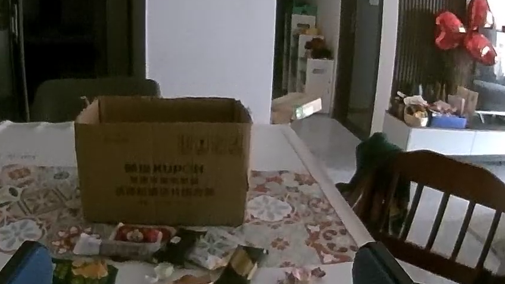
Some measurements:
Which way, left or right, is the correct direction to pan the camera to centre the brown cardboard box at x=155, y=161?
Left

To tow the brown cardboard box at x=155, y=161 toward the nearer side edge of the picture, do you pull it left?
Yes

